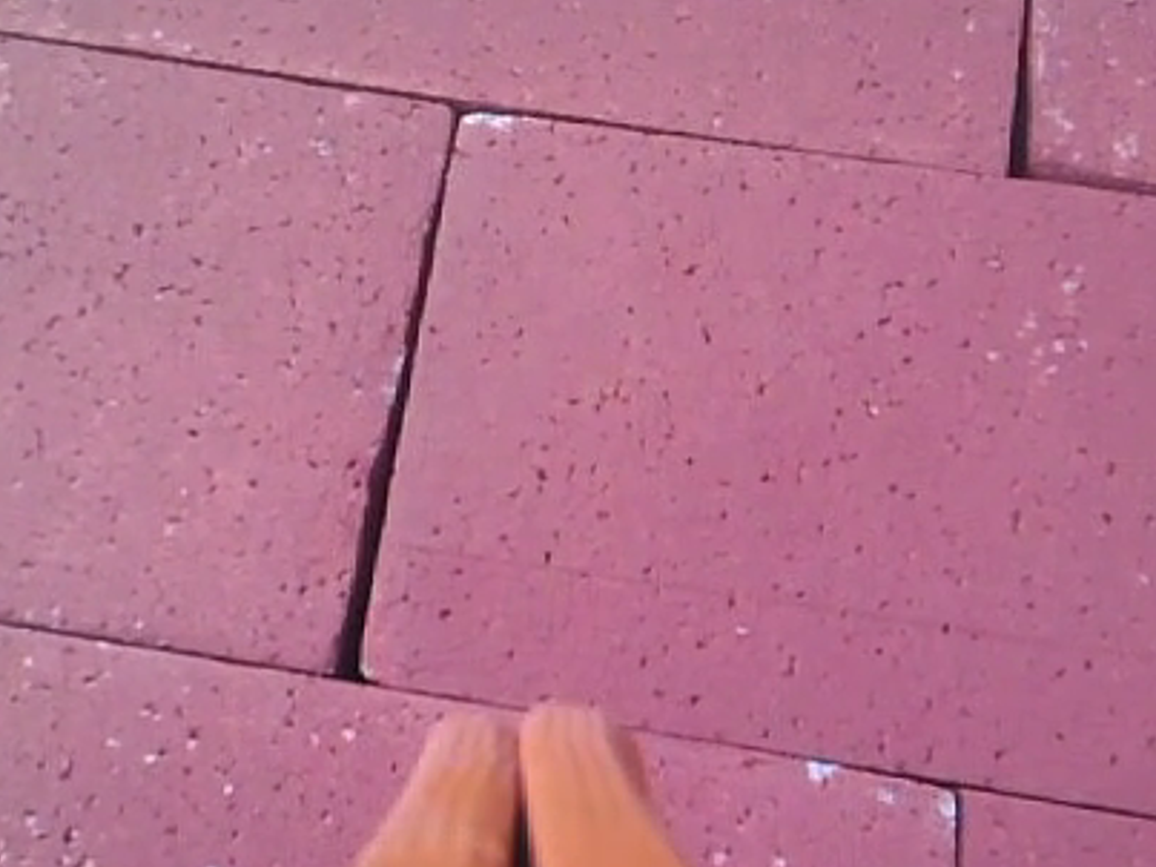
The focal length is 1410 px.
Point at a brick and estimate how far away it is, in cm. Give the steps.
Position in the image: (968, 480)
Edges: (906, 769), (999, 182)
Size in the image = √((999 - 906)² + (769 - 182)²) = 594 px
Actual size ≈ 11.7 cm
Depth = focal length × actual size / size in the image = 1410 × 11.7 / 594 = 27.8 cm
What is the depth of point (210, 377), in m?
0.280
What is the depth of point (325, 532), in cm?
27.1
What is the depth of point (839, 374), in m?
0.275
